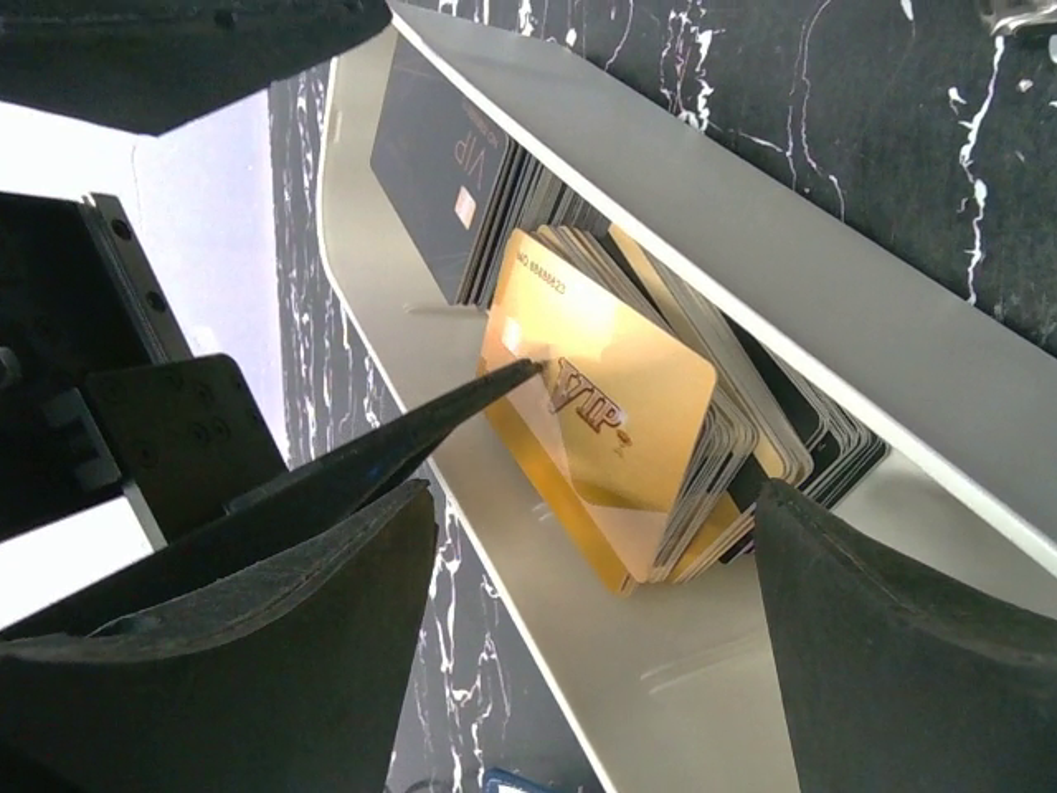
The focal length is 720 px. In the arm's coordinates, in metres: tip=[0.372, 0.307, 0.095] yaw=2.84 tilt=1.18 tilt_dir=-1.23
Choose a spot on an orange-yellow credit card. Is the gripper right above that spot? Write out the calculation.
Orange-yellow credit card: at (598, 425)
Where the gripper would land: (631, 480)
Offset right in the image: about -0.012 m
Offset up in the image: about 0.012 m
Image right, in the arm's axes = (cos(yaw), sin(yaw)) = (cos(2.84), sin(2.84)) = (-0.955, 0.297)
Image up, in the arm's axes = (-sin(yaw), cos(yaw)) = (-0.297, -0.955)
Move = offset right * image right + offset up * image up = -0.012 * (-0.955, 0.297) + 0.012 * (-0.297, -0.955) = (0.008, -0.015) m
New position = tip + move = (0.372, 0.307) + (0.008, -0.015) = (0.380, 0.292) m
Length of the move = sqrt(0.008^2 + (-0.015)^2) = 0.017 m
Lined up (within 0.02 m)? 0.017 < 0.02, so yes
